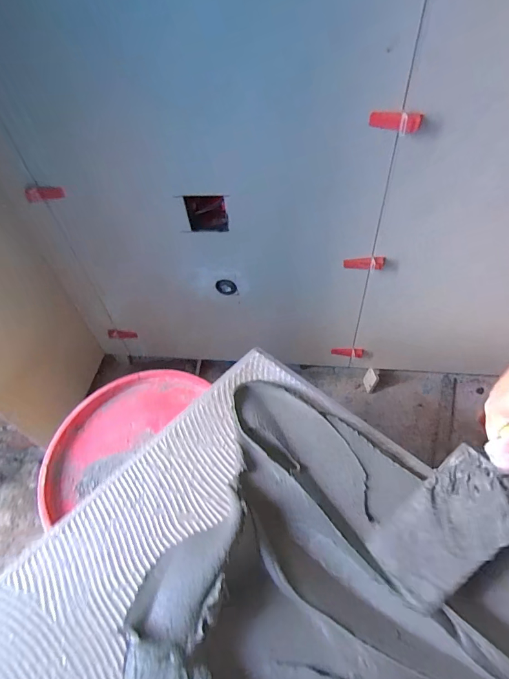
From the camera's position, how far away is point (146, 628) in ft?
1.319

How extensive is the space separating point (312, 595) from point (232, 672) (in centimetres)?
11.4

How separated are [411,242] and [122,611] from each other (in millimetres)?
695

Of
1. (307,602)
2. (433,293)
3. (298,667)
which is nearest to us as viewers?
(298,667)

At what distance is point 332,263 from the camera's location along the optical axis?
2.453ft

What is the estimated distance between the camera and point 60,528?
50.6 cm

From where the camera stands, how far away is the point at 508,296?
0.697m

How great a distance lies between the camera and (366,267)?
2.372 ft

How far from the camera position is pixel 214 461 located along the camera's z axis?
54.9 centimetres

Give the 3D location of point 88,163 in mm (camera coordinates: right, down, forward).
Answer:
(-304, -323, 699)

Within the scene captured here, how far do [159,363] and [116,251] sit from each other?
1.200 feet

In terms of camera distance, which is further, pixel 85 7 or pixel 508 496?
pixel 85 7

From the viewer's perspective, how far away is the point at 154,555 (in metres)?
0.478

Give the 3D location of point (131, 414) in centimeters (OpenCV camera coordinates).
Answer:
(-20.7, 12.7, 64.1)

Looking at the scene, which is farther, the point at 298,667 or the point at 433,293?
the point at 433,293

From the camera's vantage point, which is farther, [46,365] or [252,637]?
[46,365]

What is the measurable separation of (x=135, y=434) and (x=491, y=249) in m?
0.676

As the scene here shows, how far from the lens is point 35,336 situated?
0.864m

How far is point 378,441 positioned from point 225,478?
223mm

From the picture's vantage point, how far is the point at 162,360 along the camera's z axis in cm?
109.7

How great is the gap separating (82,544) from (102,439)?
0.163 meters

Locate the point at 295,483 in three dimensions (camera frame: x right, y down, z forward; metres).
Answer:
(0.055, 0.192, 0.509)

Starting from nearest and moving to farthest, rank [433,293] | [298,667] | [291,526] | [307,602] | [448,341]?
[298,667], [307,602], [291,526], [433,293], [448,341]
